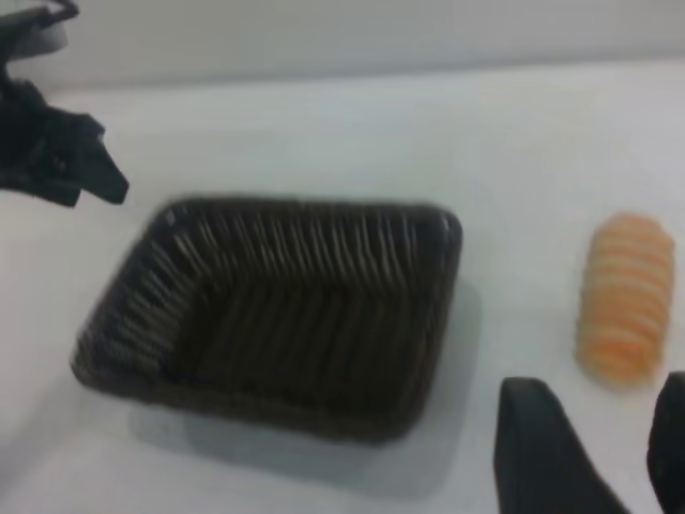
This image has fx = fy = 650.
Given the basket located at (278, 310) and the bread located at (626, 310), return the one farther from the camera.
The basket.
